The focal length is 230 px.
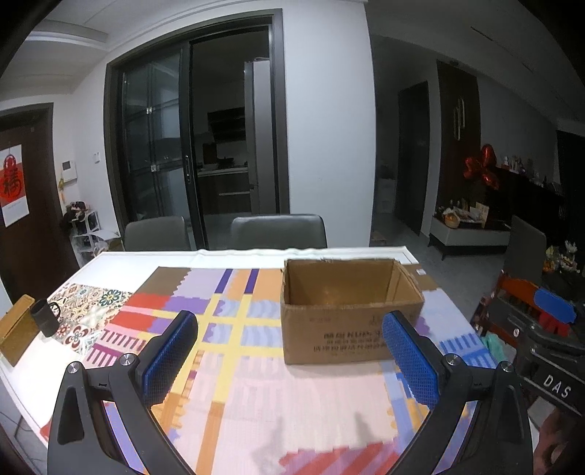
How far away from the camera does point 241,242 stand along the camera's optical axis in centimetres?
85.6

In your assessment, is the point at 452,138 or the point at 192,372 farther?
the point at 452,138

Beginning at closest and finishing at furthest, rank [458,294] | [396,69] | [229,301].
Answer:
1. [229,301]
2. [458,294]
3. [396,69]

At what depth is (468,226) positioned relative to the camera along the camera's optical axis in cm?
189.9

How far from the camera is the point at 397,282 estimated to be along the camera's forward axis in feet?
1.364

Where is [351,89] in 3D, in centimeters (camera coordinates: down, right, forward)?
(-103.4, 39.9, 115.4)

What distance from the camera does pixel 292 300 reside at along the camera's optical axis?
1.592ft

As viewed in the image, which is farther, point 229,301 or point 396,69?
point 396,69

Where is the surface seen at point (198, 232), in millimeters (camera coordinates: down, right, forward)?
(-134, -744, 1725)

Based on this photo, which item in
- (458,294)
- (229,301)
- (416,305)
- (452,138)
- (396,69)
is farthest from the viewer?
(396,69)

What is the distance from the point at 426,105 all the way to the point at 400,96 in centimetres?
83.2

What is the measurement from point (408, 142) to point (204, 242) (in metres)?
3.066

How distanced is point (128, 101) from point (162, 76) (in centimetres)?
38.5

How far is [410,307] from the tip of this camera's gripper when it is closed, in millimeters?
263

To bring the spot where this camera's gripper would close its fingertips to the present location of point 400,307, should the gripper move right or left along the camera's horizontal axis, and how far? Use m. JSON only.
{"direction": "right", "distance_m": 0.168}

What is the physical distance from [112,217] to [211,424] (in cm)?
207.8

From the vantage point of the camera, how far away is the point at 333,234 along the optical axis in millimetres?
1609

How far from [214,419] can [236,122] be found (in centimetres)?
369.9

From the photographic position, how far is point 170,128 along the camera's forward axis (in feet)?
4.539

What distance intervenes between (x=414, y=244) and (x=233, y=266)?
7.975 ft

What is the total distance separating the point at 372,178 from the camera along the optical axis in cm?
142.2

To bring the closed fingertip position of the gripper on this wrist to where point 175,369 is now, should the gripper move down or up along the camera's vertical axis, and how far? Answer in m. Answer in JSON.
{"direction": "down", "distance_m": 0.018}

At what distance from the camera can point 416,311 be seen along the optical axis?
0.310 m

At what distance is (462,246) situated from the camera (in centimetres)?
204.9

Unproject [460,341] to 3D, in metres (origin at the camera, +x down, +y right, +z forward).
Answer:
(0.211, 0.388, 0.369)

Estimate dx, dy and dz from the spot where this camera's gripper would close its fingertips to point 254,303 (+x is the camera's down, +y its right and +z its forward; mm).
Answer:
(104, -90, 428)

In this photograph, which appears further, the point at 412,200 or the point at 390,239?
the point at 412,200
